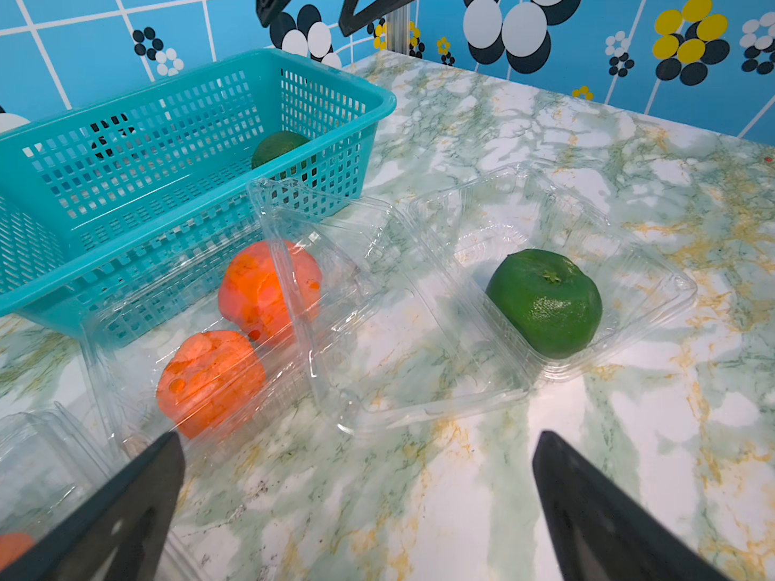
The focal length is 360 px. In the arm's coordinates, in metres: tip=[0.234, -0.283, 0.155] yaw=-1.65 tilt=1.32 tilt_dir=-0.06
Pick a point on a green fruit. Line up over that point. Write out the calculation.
Green fruit: pixel (541, 290)
Going straight down, the gripper lands at: (372, 565)
Error right in the image ≈ 0.122 m
Error up in the image ≈ 0.126 m
Image right, in the arm's axes = (cos(yaw), sin(yaw)) = (cos(-1.65), sin(-1.65)) = (-0.079, -0.997)
Image up, in the arm's axes = (-sin(yaw), cos(yaw)) = (0.997, -0.079)
Move = error right × image right + error up × image up = 0.122 × (-0.079, -0.997) + 0.126 × (0.997, -0.079) = (0.116, -0.132) m
New position = tip + move = (0.234, -0.283) + (0.116, -0.132) = (0.350, -0.415) m
Distance to move = √(0.116² + (-0.132)²) = 0.176 m
Lined up before the move (within 0.02 m)? 0.176 ≥ 0.02, so no
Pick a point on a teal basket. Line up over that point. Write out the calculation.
Teal basket: pixel (76, 204)
Going straight down, the gripper lands at: (372, 565)
Error right in the image ≈ -0.320 m
Error up in the image ≈ 0.297 m
Image right, in the arm's axes = (cos(yaw), sin(yaw)) = (cos(-1.65), sin(-1.65)) = (-0.079, -0.997)
Image up, in the arm's axes = (-sin(yaw), cos(yaw)) = (0.997, -0.079)
Move = error right × image right + error up × image up = -0.320 × (-0.079, -0.997) + 0.297 × (0.997, -0.079) = (0.321, 0.296) m
New position = tip + move = (0.234, -0.283) + (0.321, 0.296) = (0.555, 0.013) m
Distance to move = √(0.321² + 0.296²) = 0.437 m
Lined up before the move (within 0.02 m)? 0.437 ≥ 0.02, so no
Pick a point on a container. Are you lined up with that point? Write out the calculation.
Container: pixel (505, 212)
Going straight down, the gripper lands at: (372, 565)
Error right in the image ≈ 0.153 m
Error up in the image ≈ 0.268 m
Image right, in the arm's axes = (cos(yaw), sin(yaw)) = (cos(-1.65), sin(-1.65)) = (-0.079, -0.997)
Image up, in the arm's axes = (-sin(yaw), cos(yaw)) = (0.997, -0.079)
Move = error right × image right + error up × image up = 0.153 × (-0.079, -0.997) + 0.268 × (0.997, -0.079) = (0.255, -0.174) m
New position = tip + move = (0.234, -0.283) + (0.255, -0.174) = (0.489, -0.457) m
Distance to move = √(0.255² + (-0.174)²) = 0.309 m
Lined up (within 0.02 m)? 0.309 ≥ 0.02, so no
